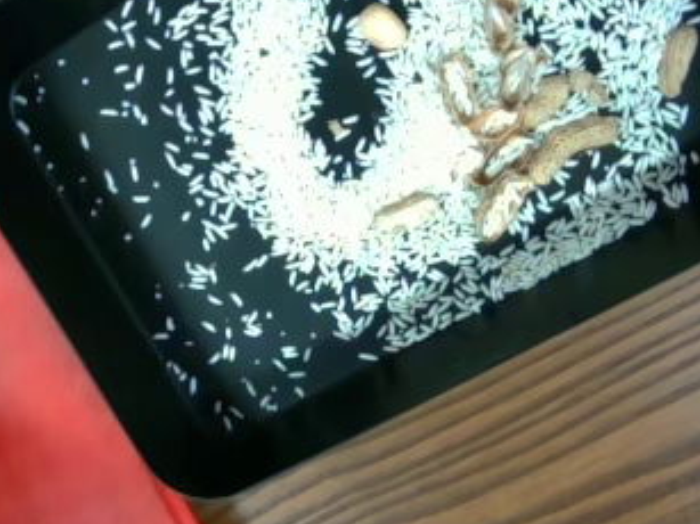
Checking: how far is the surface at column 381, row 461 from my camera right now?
~0.300 m

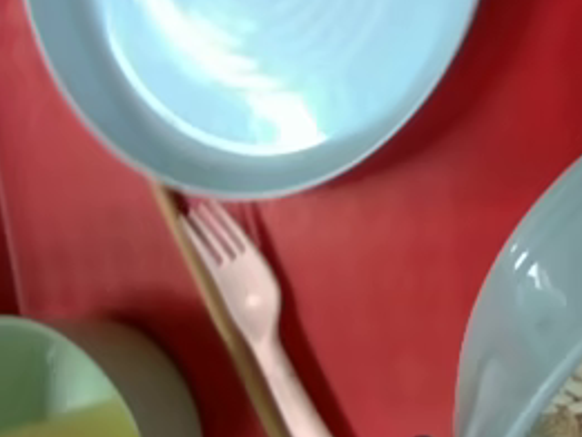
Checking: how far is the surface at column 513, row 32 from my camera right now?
~0.231 m

